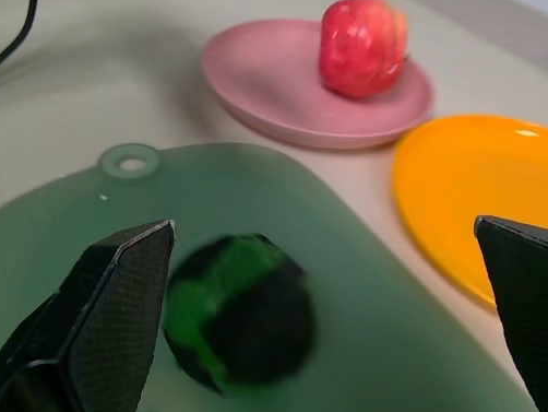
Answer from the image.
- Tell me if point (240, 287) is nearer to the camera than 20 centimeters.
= Yes
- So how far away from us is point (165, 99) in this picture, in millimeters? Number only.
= 343
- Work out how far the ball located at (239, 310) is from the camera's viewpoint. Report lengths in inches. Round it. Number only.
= 6
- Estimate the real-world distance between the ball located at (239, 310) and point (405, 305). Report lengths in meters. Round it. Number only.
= 0.11
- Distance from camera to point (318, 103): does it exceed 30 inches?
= No
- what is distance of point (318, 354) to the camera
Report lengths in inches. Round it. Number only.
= 8
